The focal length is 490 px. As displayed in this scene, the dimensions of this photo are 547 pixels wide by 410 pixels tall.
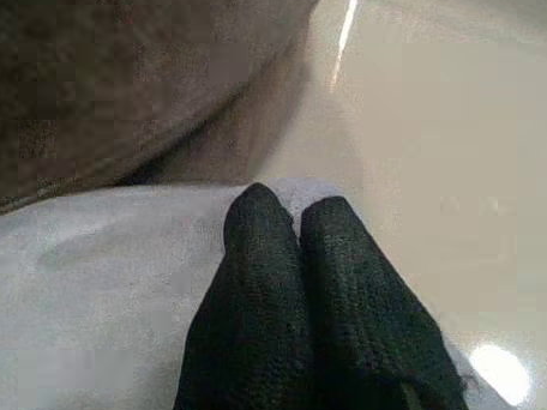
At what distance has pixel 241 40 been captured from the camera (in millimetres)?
280

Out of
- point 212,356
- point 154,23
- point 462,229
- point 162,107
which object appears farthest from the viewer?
point 462,229

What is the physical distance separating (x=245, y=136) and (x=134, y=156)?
170mm

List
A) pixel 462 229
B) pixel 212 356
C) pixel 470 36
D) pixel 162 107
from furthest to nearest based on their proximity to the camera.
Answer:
1. pixel 470 36
2. pixel 462 229
3. pixel 162 107
4. pixel 212 356

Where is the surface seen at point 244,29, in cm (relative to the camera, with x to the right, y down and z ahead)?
(-1.7, -10.1, 27.6)

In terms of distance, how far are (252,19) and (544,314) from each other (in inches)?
17.92

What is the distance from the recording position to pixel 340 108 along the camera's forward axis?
691 mm

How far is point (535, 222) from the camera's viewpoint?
60.7 centimetres

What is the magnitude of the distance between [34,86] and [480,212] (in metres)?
0.545

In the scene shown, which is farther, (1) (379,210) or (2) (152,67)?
(1) (379,210)

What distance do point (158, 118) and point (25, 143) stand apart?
0.248ft

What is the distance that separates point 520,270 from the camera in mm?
566

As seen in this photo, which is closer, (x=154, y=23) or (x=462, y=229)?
(x=154, y=23)

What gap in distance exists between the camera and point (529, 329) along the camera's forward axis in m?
0.526

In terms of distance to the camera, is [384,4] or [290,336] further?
[384,4]

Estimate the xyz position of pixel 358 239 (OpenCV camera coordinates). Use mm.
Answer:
(13, 5, 76)

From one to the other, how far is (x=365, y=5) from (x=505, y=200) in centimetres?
43.0

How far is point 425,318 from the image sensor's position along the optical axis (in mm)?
66

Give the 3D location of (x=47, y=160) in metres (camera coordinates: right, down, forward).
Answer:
(-0.102, -0.020, 0.216)

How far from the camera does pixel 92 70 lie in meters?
0.204

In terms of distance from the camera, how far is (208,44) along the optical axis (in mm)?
254

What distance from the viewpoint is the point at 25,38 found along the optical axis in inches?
6.85

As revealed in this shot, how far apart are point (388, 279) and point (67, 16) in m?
0.167
